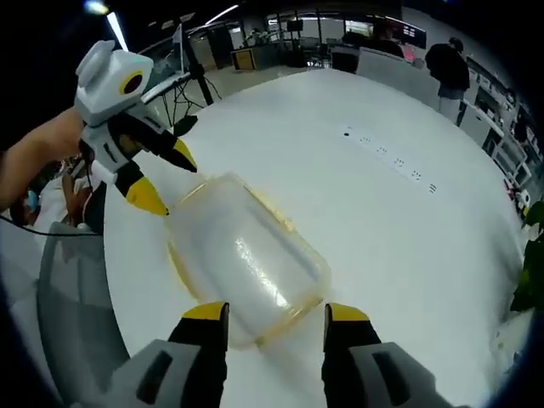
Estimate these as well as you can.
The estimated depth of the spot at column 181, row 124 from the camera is 17.2 in.
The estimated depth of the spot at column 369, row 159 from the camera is 11.2 in.
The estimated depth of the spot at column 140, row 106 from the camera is 5.5 in.
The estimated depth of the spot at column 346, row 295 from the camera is 7.2 in.
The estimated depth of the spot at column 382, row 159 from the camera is 11.1 in.
